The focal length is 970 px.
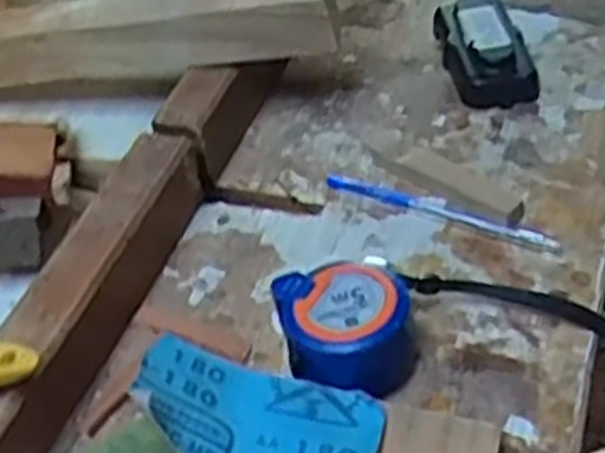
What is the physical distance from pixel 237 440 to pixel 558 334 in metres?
0.16

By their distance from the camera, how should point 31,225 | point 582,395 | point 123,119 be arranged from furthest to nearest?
point 123,119 > point 31,225 > point 582,395

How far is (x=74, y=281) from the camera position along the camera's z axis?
1.551 feet

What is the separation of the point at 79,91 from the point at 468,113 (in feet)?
0.90

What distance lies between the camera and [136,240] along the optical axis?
0.51m

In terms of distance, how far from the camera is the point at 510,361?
47.1 cm

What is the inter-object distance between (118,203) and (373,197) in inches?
5.75

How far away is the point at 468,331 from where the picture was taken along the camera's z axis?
485mm

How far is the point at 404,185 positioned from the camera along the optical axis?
22.11 inches

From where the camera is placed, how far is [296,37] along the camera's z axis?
1.871ft

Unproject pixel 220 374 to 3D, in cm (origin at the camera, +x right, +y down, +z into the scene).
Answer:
(-3.7, 6.8, 45.0)

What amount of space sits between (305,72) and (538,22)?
174 millimetres

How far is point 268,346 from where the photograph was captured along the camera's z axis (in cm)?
49.1

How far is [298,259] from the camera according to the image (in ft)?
1.77

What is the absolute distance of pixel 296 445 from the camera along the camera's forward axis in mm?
428

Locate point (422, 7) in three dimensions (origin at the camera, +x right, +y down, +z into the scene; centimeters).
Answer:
(8.9, -16.3, 70.9)

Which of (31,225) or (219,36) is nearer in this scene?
(31,225)

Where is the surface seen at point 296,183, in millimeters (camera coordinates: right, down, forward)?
(-4, -26, 583)

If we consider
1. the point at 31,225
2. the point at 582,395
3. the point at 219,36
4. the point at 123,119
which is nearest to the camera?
the point at 582,395

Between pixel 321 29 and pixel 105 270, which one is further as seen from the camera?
pixel 321 29

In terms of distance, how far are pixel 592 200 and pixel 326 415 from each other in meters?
0.21

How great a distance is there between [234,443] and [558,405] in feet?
0.49

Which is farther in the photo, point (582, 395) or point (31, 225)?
point (31, 225)
